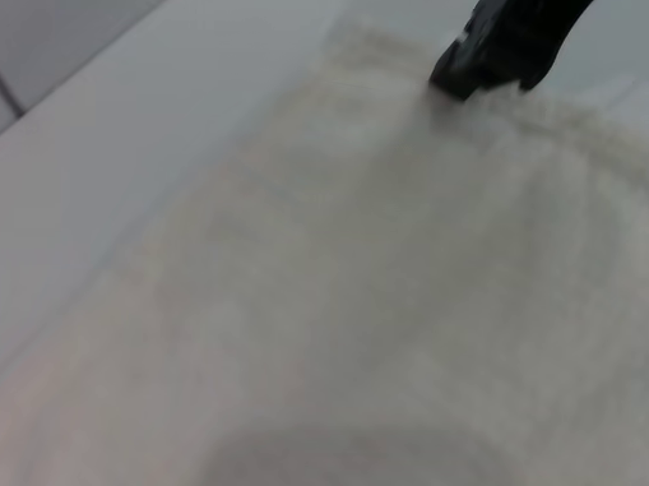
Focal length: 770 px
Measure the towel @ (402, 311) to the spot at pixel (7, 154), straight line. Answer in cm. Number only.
22.6
